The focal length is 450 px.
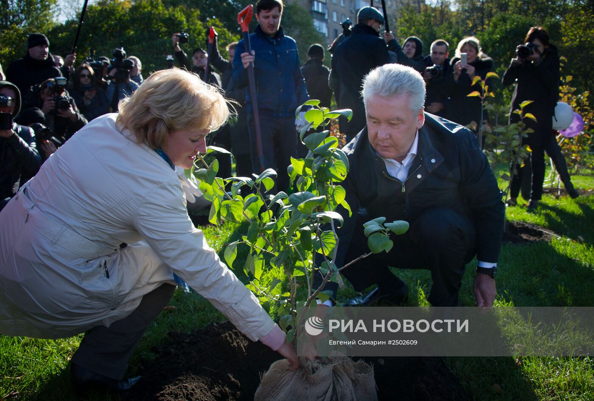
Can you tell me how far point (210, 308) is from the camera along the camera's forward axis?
282 centimetres

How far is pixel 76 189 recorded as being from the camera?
178 centimetres

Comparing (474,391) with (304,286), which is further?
(304,286)

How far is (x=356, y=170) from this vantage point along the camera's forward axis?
244 cm

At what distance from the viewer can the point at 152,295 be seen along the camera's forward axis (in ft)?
6.91

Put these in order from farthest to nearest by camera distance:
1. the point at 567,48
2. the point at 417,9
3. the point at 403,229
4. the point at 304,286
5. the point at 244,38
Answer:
the point at 417,9 → the point at 567,48 → the point at 244,38 → the point at 304,286 → the point at 403,229

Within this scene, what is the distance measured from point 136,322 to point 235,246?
0.65 meters

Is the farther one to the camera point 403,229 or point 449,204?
point 449,204

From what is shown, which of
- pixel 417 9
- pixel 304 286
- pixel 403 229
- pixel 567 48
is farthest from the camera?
pixel 417 9

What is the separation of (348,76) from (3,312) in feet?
11.9

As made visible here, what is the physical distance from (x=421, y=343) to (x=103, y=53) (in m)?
13.2

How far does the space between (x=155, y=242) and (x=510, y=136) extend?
3806mm

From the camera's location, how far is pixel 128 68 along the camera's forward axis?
5.76 metres

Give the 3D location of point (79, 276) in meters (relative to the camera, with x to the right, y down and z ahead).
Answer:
(-0.88, 0.31, 1.82)

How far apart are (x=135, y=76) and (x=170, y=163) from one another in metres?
5.21

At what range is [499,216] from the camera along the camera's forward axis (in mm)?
2350

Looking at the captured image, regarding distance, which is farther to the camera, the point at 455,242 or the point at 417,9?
the point at 417,9

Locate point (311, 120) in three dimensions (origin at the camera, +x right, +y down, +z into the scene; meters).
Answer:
(0.05, -0.28, 1.57)

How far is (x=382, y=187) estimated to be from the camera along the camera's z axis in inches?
94.7

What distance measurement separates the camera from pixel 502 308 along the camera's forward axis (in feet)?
8.94

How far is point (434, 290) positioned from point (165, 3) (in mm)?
22510

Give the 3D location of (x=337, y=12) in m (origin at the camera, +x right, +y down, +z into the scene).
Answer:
(4.63, -21.23, 50.88)

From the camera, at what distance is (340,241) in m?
2.24
